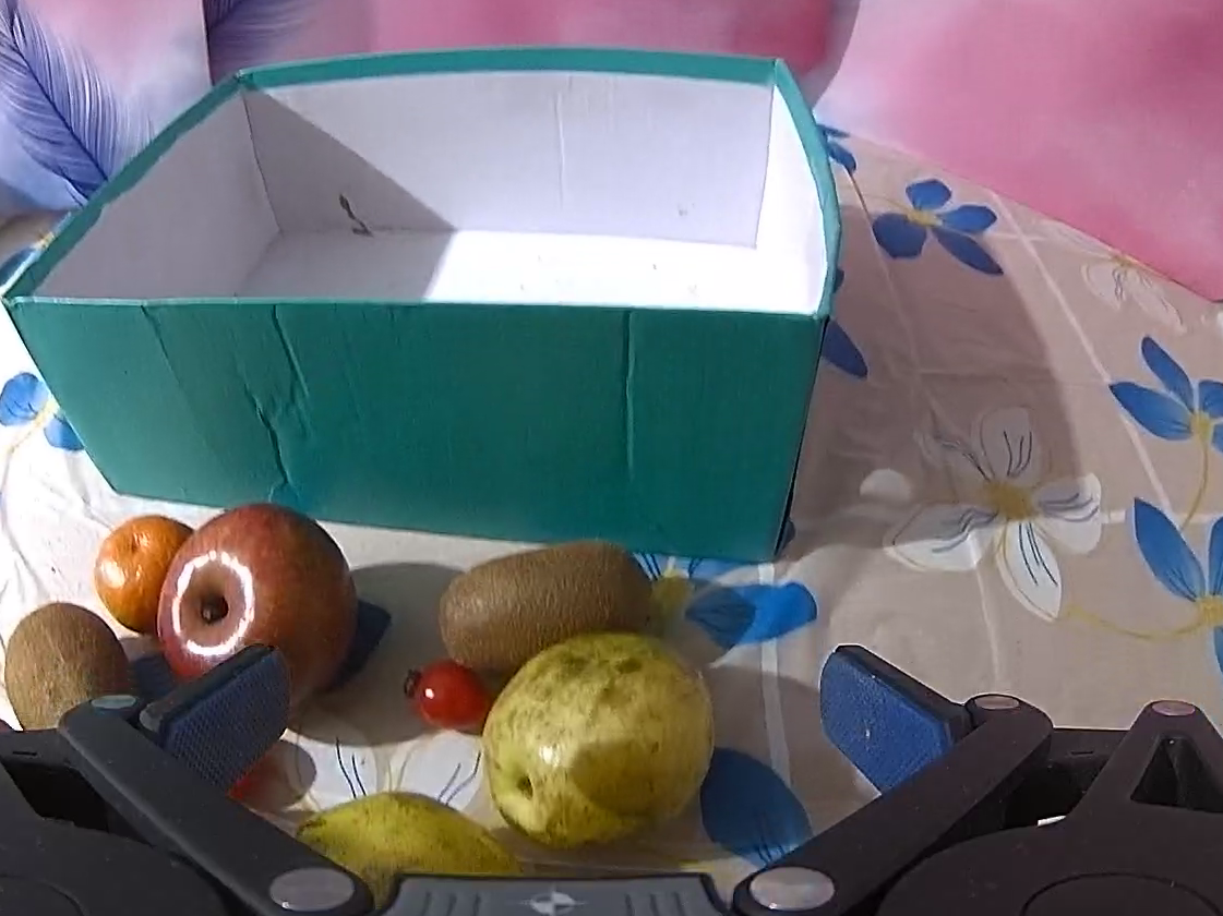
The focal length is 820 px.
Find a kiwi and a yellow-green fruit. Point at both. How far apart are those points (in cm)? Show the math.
Kiwi: pixel (507, 609), depth ~ 23.4 cm
Yellow-green fruit: pixel (598, 737), depth ~ 18.5 cm
Difference in the image plane ~ 3.3 cm
Depth difference = 23.4 - 18.5 = 4.9 cm
Straight-line distance = sqrt(difference in the image plane**2 + depth difference**2) = sqrt(3.3**2 + 4.9**2) = 5.9 cm
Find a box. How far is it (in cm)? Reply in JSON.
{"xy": [434, 348], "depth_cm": 22.4}
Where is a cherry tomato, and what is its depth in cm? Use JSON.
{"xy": [446, 692], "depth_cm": 24.0}
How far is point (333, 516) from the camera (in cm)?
30.2
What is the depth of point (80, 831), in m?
0.06
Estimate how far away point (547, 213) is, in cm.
41.5
